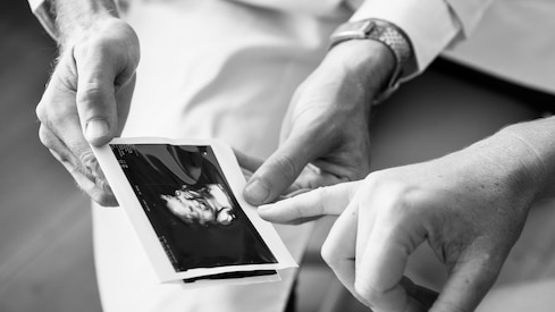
How far does the shirt cuff seen at 413,18 lie from the point of view of this shot? A rough figure will do. Tell me briefly.
The depth of the shirt cuff seen at 413,18 is 88 cm.
